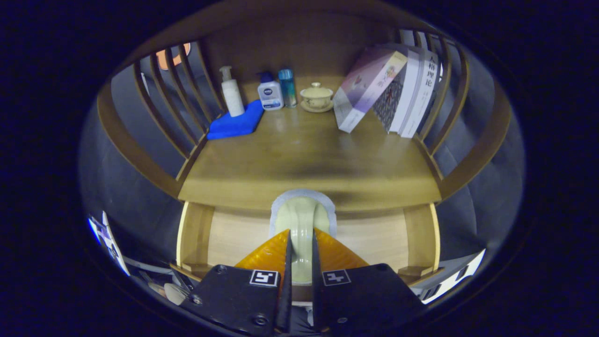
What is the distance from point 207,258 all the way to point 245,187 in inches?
10.14

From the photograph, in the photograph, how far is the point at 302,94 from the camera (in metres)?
0.33

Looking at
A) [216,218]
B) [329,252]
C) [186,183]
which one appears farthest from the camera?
[216,218]

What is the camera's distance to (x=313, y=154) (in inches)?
10.73

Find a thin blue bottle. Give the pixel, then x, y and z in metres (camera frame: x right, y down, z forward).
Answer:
[287,87], at (-0.042, -0.242, 0.325)

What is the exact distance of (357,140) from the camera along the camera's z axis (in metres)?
0.29

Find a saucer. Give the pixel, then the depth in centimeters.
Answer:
(320, 110), 34.6 centimeters

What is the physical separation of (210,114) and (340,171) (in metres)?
0.38

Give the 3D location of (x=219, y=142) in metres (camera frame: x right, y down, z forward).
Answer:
(-0.209, -0.082, 0.324)

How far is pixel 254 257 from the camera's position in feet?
0.27

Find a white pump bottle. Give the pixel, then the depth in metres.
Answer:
(232, 93), 0.315 metres

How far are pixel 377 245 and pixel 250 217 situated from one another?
296 millimetres

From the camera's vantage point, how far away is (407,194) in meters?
0.20

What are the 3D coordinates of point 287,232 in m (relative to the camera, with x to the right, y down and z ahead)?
(-0.015, 0.065, 0.127)

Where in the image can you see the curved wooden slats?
[442, 93]

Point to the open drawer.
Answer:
(374, 238)

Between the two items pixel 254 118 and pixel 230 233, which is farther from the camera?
pixel 254 118

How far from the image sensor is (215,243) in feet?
0.91

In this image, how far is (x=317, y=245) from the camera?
0.338 ft

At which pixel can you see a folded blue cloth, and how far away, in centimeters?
(236, 124), 32.4 centimeters

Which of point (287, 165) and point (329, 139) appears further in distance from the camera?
point (329, 139)

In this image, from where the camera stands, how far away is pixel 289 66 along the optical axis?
0.953ft

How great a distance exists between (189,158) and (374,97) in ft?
1.35
